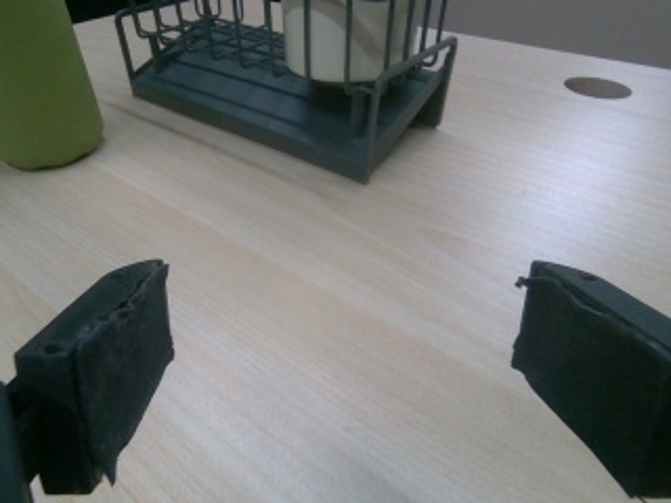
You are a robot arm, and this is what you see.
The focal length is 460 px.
Q1. How far apart are the tumbler at pixel (351, 40) and the bottle at pixel (15, 72) in real space, point to point? Tell me briefly.
A1. Close to 181 mm.

Q2. distance the spot at pixel (388, 462) and the rack at pixel (309, 116)
Tell me briefly.
A2. Estimated: 215 mm.

Q3. In terms of distance from the camera, by what margin does the spot at pixel (630, 103) exceed the tumbler at pixel (351, 40)? Answer in a sentence.
A3. That's about 129 mm.

Q4. Give me the depth of the rack at pixel (309, 116). Answer in a sentence.
A4. I'd say 292 mm.

Q5. Camera-to-spot at pixel (388, 462) range? Answer in a sentence.
A5. Its depth is about 145 mm.

Q6. please estimate depth for the bottle at pixel (15, 72)
Tell me briefly.
A6. 231 mm.

